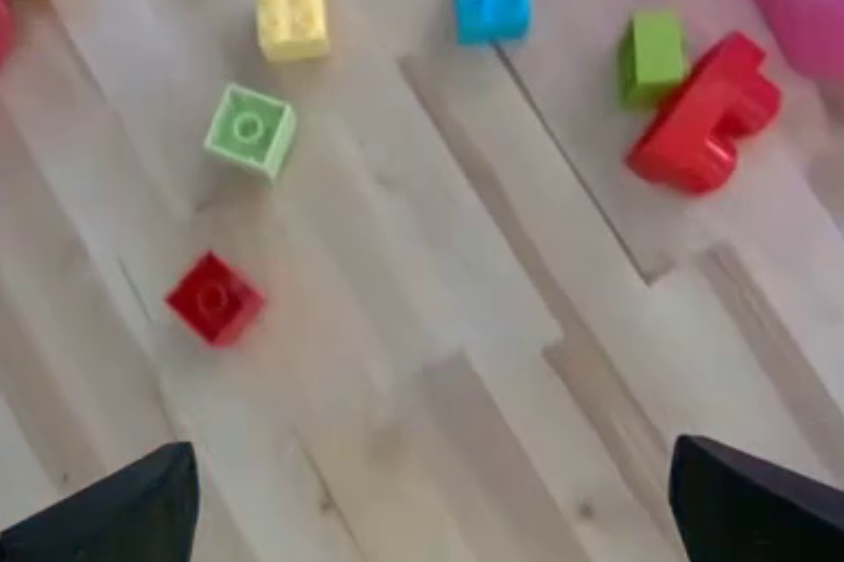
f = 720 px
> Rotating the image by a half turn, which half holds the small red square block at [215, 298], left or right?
right
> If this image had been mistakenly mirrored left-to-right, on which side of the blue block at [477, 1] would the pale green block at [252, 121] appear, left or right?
right
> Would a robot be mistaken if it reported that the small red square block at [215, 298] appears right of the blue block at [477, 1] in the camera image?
yes
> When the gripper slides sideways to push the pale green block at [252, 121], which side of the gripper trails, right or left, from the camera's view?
right
